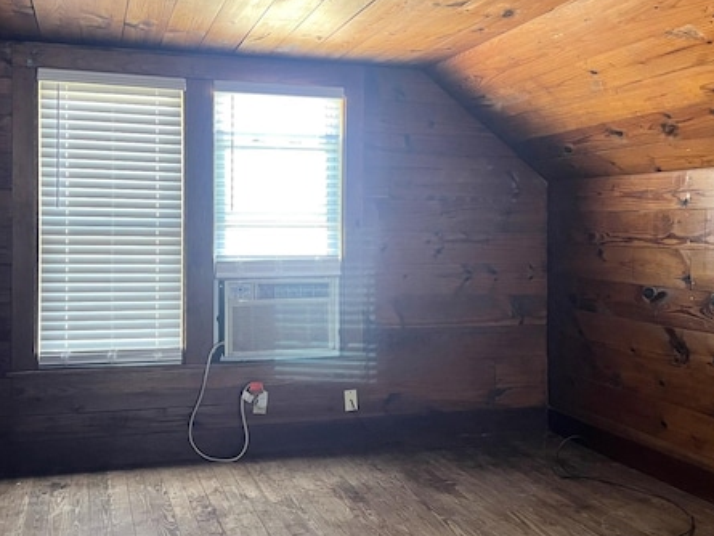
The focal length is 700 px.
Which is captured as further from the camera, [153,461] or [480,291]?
[480,291]

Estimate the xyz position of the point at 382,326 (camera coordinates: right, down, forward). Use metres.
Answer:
(0.14, 0.32, 3.88)

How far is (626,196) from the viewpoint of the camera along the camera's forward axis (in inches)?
144

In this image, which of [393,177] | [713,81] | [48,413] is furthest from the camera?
[393,177]

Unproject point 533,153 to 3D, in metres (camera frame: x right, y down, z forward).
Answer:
(0.98, -0.65, 3.98)

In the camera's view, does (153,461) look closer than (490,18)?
No

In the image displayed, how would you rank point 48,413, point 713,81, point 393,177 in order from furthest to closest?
point 393,177 → point 48,413 → point 713,81

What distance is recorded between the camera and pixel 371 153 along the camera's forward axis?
3.84 meters

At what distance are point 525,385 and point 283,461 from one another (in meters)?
1.52

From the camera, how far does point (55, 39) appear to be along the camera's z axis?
3169 millimetres

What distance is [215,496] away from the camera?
3.09 meters

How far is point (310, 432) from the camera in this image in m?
3.75

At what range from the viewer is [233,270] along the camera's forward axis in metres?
3.58

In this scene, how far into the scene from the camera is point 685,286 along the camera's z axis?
11.0ft

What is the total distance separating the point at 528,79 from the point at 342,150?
3.36 ft

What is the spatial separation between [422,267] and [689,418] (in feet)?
4.80

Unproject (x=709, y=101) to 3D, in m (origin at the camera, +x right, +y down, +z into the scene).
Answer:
(1.35, -0.64, 2.78)

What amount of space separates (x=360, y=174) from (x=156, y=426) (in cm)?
169

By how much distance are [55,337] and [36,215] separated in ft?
1.97

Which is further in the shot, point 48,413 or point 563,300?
point 563,300

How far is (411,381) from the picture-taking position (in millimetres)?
3940

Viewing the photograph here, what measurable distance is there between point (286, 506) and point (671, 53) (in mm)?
2349

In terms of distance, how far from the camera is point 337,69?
3.74 m
